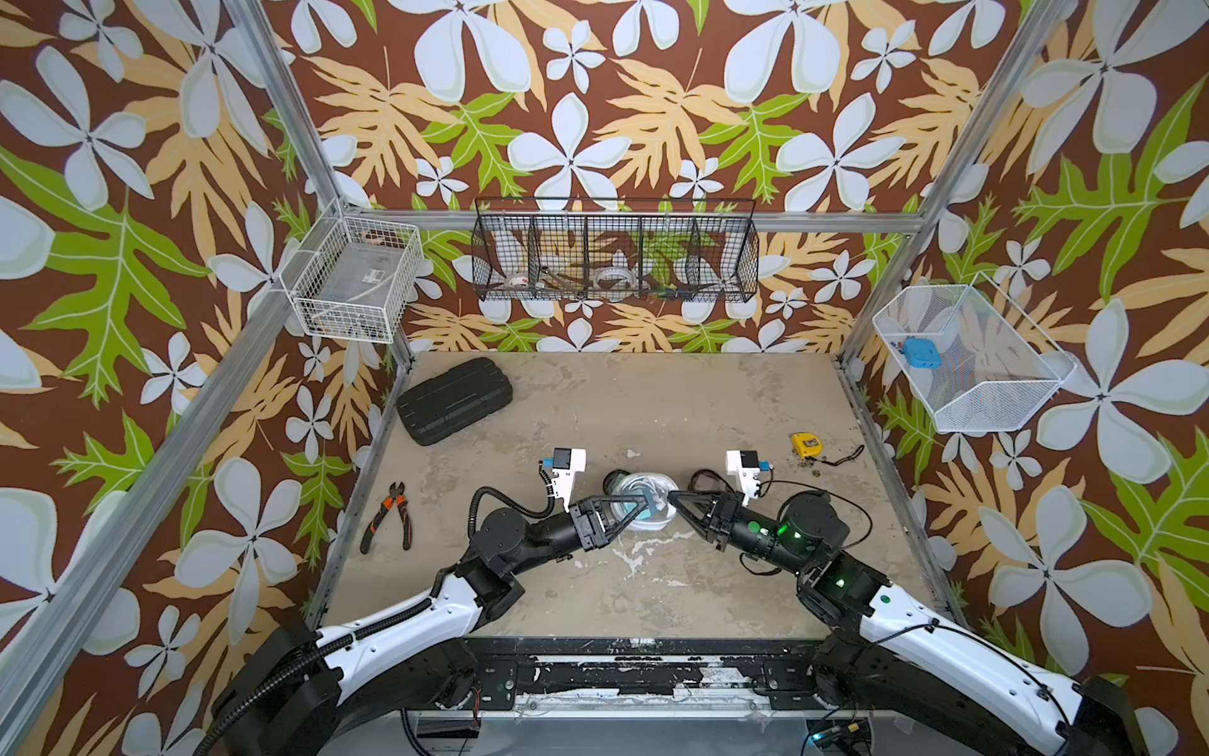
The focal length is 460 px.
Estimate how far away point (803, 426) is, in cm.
109.8
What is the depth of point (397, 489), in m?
0.979
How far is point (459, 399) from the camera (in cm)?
105.7
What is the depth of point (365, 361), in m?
1.077
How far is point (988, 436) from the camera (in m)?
0.804
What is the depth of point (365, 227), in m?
0.931
